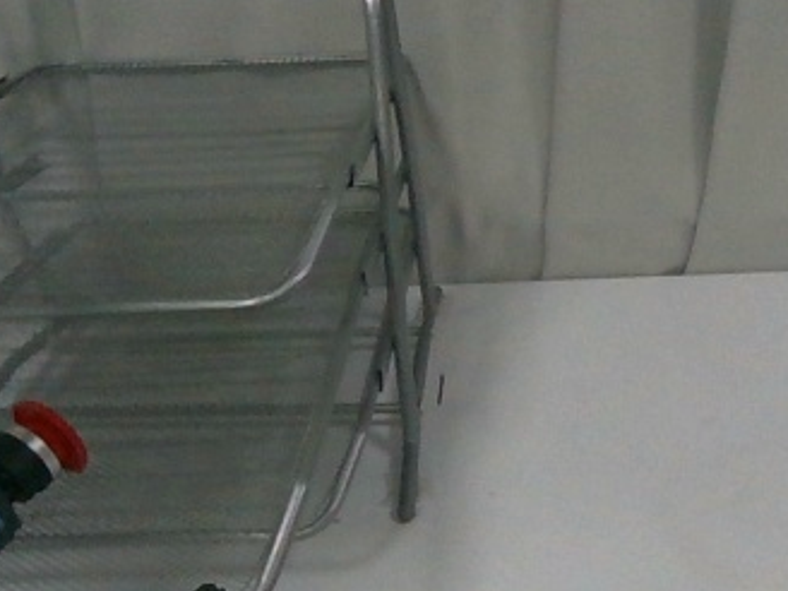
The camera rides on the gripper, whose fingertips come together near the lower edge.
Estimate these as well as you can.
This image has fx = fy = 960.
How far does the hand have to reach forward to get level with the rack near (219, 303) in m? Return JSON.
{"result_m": 0.279}
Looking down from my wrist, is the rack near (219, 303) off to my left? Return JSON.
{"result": true}
